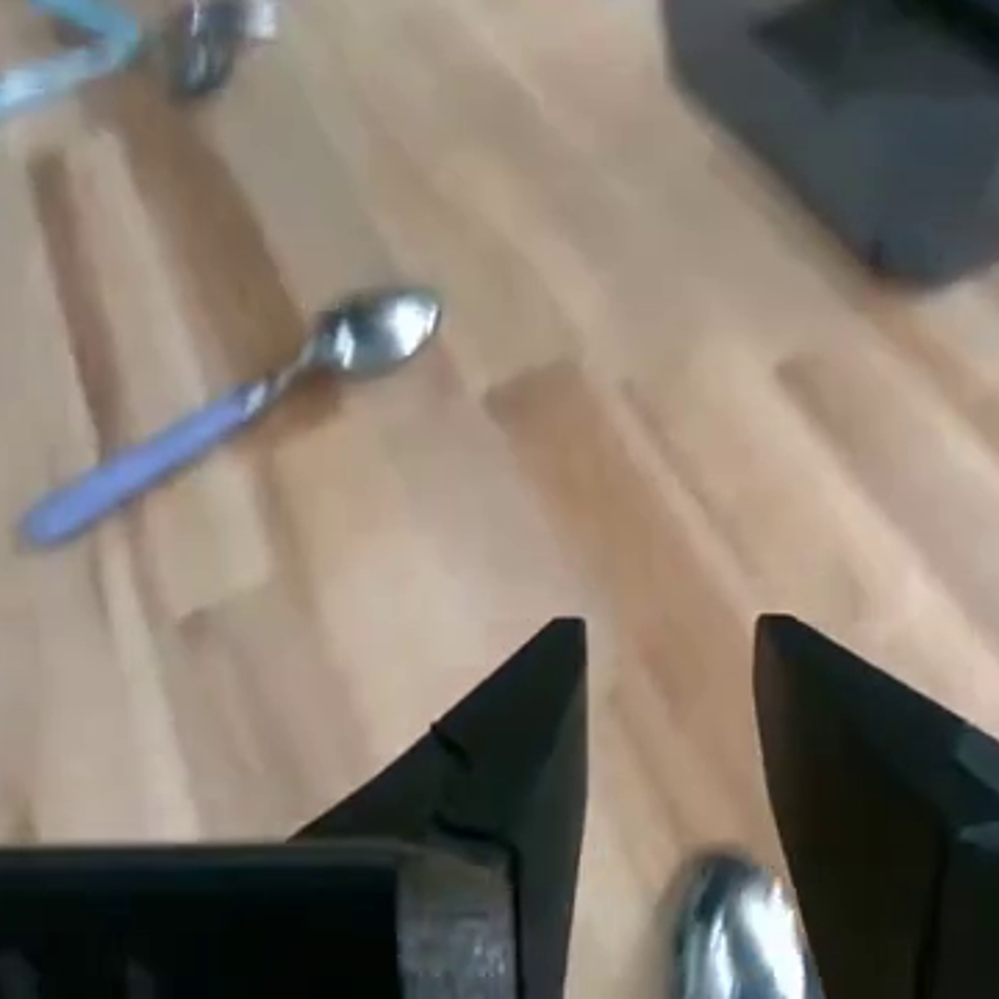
The gripper's remaining advance to be level with the spoon bowl at column 736, row 931 is 8.1 centimetres.
Depth aside, aligning with the spoon bowl at column 736, row 931 needs a move of 2.7 centimetres to the right and 12.8 centimetres down.
